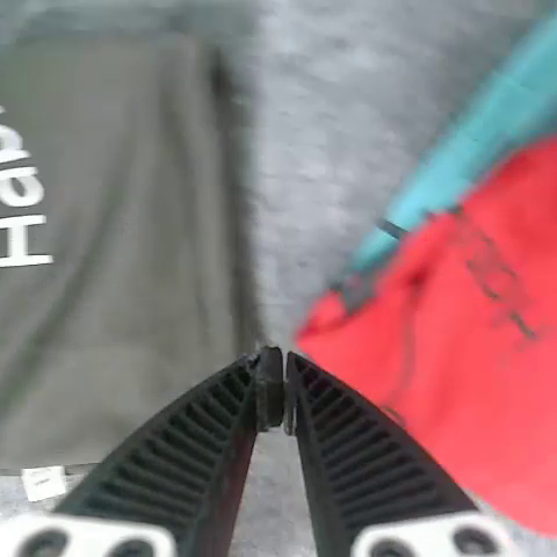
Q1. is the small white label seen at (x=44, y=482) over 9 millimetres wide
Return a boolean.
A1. true

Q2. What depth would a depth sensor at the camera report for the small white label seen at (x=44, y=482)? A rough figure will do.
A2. 255 millimetres

